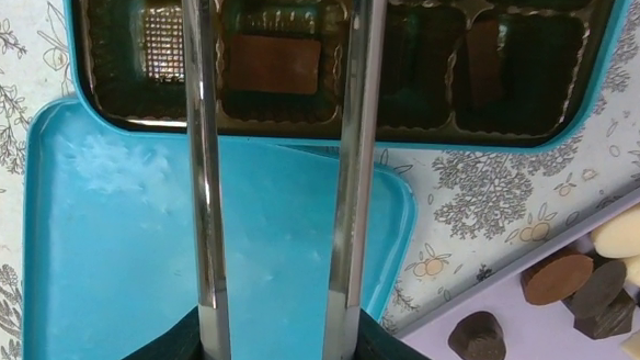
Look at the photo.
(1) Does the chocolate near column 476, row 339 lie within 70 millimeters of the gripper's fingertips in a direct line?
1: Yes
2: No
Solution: 2
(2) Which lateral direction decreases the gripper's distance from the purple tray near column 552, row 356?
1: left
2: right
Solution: 2
